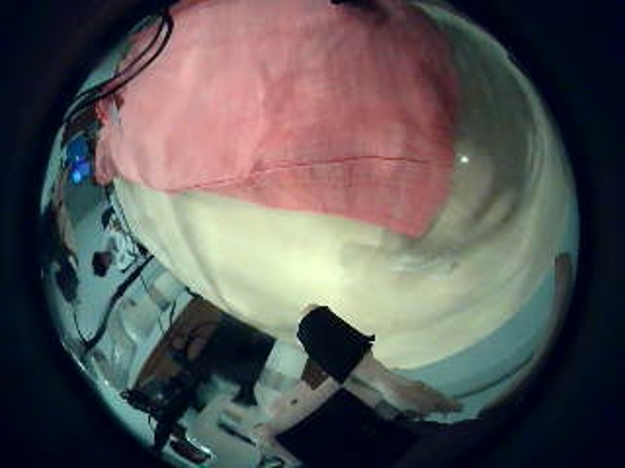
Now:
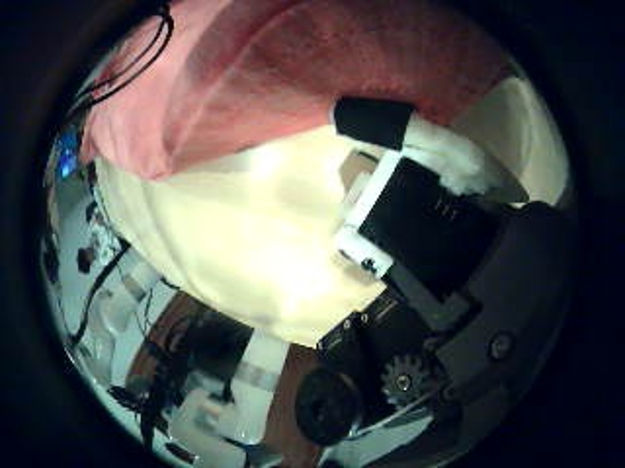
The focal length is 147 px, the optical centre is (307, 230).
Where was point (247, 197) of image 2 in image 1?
[292, 252]
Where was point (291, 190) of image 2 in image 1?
[332, 252]
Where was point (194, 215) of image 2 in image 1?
[236, 254]
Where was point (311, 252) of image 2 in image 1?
[342, 292]
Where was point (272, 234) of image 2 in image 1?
[311, 278]
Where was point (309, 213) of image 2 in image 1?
[344, 268]
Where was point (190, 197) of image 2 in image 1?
[234, 241]
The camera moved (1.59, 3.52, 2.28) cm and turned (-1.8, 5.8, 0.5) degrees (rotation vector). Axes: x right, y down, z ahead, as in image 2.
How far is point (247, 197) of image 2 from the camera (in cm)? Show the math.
In image 1: (292, 252)
Lens distortion: small
With the camera's turn undone = (292, 252) rotated by (1.8, -5.8, -0.5) degrees = (277, 248)
Disparity in y = 248 - 197 = 51 px
Pixels from centre = 248 - 230 = 18 px
Depth = (focal length * move down - pixels from centre * move ahead) / disparity = (147 * 3.52 - 18 * 2.28) / 51 = (517.44 - 41.04) / 51 = 476.4 / 51 = 9.3 cm
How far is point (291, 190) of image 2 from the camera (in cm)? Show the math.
In image 1: (332, 252)
Lens distortion: small
With the camera's turn undone = (332, 252) rotated by (1.8, -5.8, -0.5) degrees = (317, 247)
Disparity in y = 247 - 190 = 57 px
Pixels from centre = 247 - 230 = 17 px
Depth = (focal length * move down - pixels from centre * move ahead) / disparity = (147 * 3.52 - 17 * 2.28) / 57 = (517.44 - 38.76) / 57 = 478.68 / 57 = 8.4 cm
